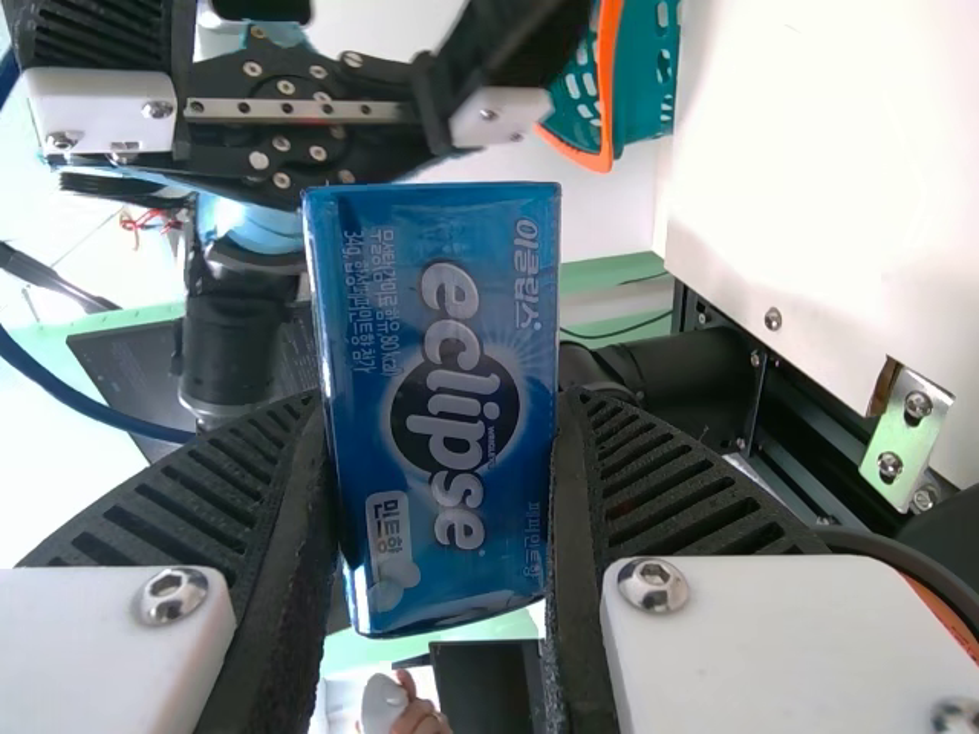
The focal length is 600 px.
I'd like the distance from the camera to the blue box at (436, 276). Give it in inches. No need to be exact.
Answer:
About 4 inches
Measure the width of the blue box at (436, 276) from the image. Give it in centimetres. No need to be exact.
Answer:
About 4 centimetres
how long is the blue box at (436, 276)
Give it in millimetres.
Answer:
About 73 millimetres
